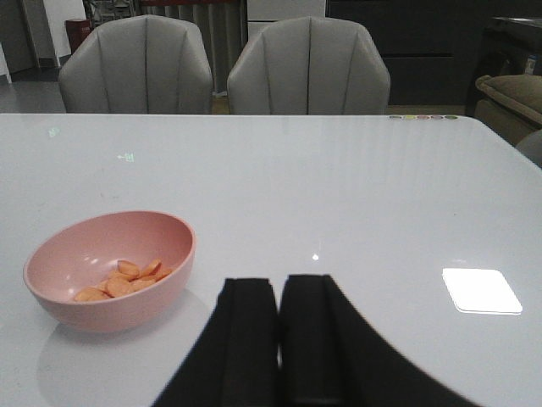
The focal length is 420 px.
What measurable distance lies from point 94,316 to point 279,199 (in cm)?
30.1

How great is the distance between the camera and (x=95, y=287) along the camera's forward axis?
37.1cm

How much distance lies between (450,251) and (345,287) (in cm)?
13.3

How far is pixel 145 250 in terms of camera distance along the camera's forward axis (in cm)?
40.0

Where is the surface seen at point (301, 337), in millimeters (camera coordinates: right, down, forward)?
(7, 31, 91)

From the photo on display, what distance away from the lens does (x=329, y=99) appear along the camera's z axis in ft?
4.208

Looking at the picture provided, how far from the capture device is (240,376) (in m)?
0.078

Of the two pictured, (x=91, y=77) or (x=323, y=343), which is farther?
(x=91, y=77)

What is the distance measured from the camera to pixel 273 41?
4.165 ft

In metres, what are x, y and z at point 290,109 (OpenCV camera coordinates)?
(0.070, -0.264, 1.313)

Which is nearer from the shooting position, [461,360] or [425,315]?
[461,360]

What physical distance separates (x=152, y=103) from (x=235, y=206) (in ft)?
3.181

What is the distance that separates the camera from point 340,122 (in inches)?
33.58

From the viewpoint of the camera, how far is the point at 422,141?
74.1 centimetres

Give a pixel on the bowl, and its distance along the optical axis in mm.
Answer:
(110, 270), 386 mm

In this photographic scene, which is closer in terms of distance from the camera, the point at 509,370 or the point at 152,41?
the point at 509,370

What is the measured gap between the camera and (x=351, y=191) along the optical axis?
1.871ft

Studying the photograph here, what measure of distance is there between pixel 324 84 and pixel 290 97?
113 mm
